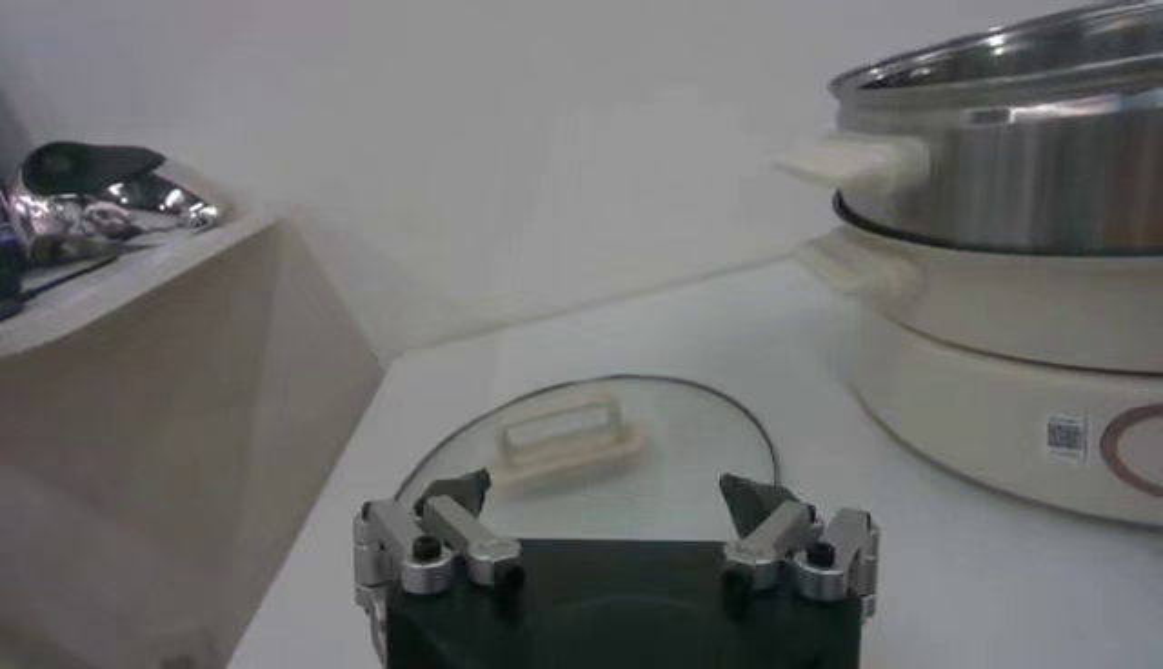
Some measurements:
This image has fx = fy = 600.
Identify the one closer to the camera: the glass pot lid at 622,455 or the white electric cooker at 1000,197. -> white electric cooker
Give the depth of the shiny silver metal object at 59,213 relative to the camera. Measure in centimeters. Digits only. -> 56.7
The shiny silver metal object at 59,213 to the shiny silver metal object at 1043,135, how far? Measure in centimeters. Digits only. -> 76.2
